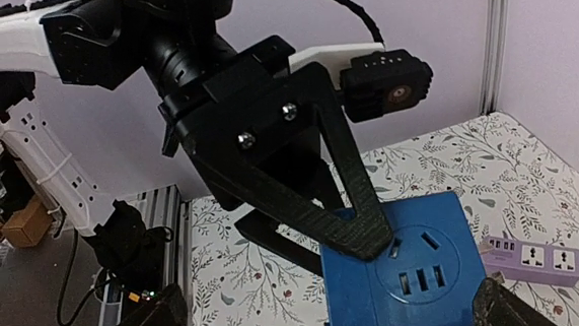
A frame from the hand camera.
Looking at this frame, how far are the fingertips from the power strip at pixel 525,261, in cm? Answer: 42.5 centimeters
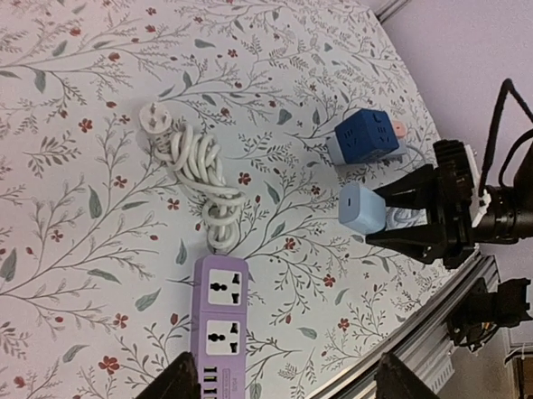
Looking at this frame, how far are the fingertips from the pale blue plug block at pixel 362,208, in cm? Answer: 20.2 centimeters
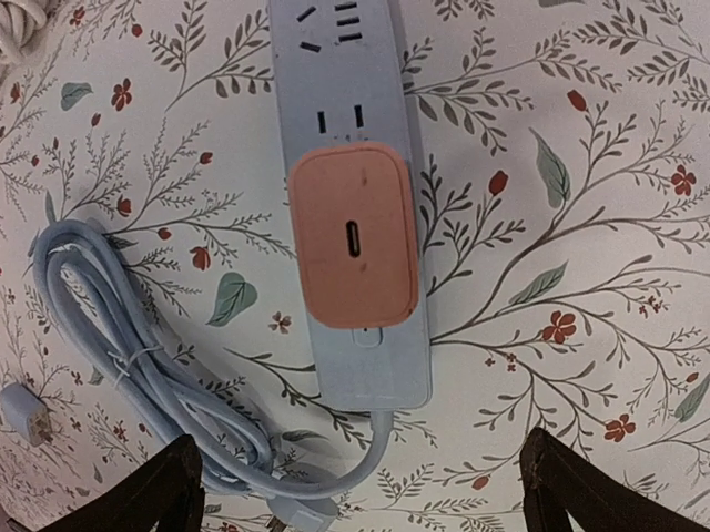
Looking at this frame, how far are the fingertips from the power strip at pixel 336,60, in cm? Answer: 12.3 centimeters
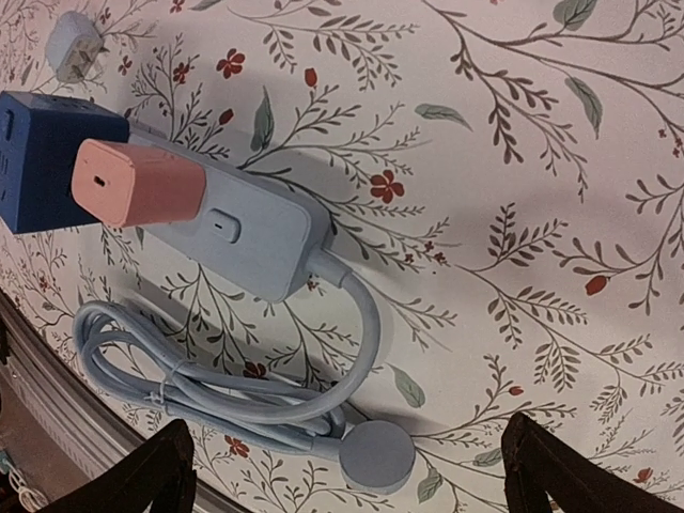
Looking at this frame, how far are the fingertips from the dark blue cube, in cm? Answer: 16.7 centimeters
